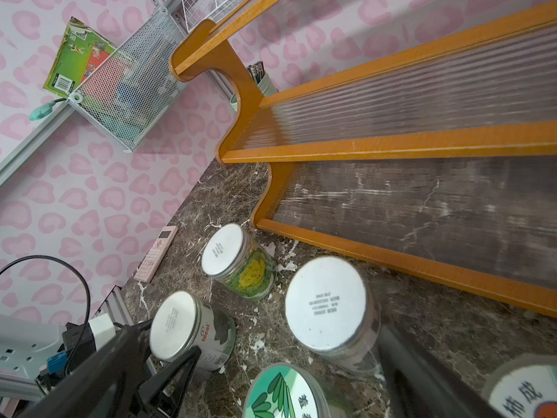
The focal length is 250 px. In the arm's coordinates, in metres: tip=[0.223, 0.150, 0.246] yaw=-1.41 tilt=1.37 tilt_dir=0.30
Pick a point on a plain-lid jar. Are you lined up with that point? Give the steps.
Plain-lid jar: pixel (332, 309)
Where the gripper would land, going straight down: below the image
Gap right in the image ≈ -0.013 m
Gap up in the image ≈ 0.075 m
Image right, in the arm's axes = (cos(yaw), sin(yaw)) = (cos(-1.41), sin(-1.41)) = (0.160, -0.987)
Image up, in the arm's axes = (-sin(yaw), cos(yaw)) = (0.987, 0.160)
Move = gap right * image right + gap up * image up = -0.013 * (0.160, -0.987) + 0.075 * (0.987, 0.160) = (0.072, 0.025) m
Goal = tip + move = (0.223, 0.150) + (0.072, 0.025) = (0.295, 0.175) m
Length of the move = sqrt(0.072^2 + 0.025^2) = 0.076 m
Lined up (within 0.02 m)? 0.076 >= 0.02, so no
